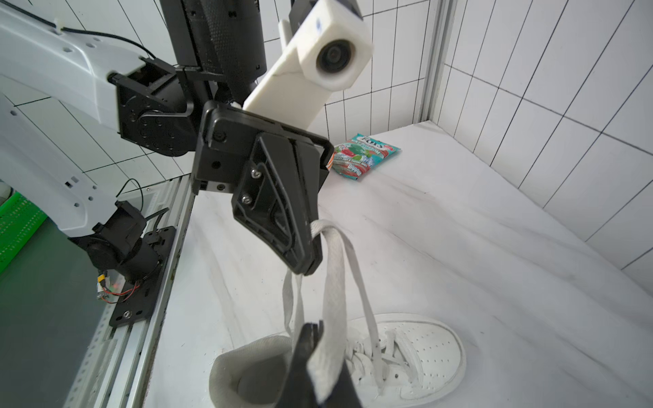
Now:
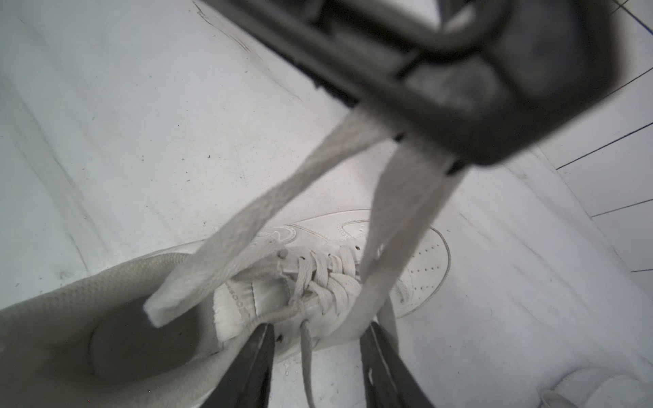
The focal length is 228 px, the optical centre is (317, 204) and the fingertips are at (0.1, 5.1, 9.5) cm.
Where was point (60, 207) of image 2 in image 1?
[224, 310]
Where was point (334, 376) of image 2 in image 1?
out of view
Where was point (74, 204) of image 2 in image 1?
[230, 309]
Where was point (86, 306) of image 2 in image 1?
[239, 364]
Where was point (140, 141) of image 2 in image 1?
[261, 270]
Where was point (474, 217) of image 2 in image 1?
[509, 319]
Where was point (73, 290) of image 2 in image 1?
[233, 354]
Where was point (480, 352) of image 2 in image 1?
out of view
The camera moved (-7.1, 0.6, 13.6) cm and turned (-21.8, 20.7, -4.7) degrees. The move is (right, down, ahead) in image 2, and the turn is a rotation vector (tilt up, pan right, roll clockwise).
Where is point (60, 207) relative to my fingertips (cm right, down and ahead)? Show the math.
Match in image 1: (224, 310)
Lens distortion: small
With the camera's turn undone = (224, 310) rotated by (21.8, -20.7, 4.7) degrees = (116, 217)
Parallax in x = 116 - 60 = 56 px
Pixels from centre = 116 - 317 = -201 px
Depth = (focal length × move right - pixels from centre × move ahead) / parallax = (228 × (-7.1) - (-201) × 13.6) / 56 = (-1618.8 - (-2733.6)) / 56 = 1114.8 / 56 = 19.9 cm
Right of the camera = (x - centre x) × depth / focal length = (60 - 317) × 19.9 / 228 = -22.4 cm
Down from the camera = (y - centre y) × depth / focal length = (207 - 204) × 19.9 / 228 = 0.3 cm
Offset = (right, down, depth) - fingertips = (-22.4, 0.3, 19.9) - (0.1, 5.1, 9.5) = (-22.5, -4.8, 10.4) cm
Between the fingers? no
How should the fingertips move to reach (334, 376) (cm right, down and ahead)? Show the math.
Match in image 1: out of view, so can't triangulate
Estimated depth ≈ 19.1 cm
Right of the camera ≈ 1.5 cm
Down from the camera ≈ 13.5 cm
Offset = (right, down, depth) - fingertips = (1.5, 13.5, 19.1) - (0.1, 5.1, 9.5) = (1.4, 8.4, 9.6) cm
Between the fingers? no
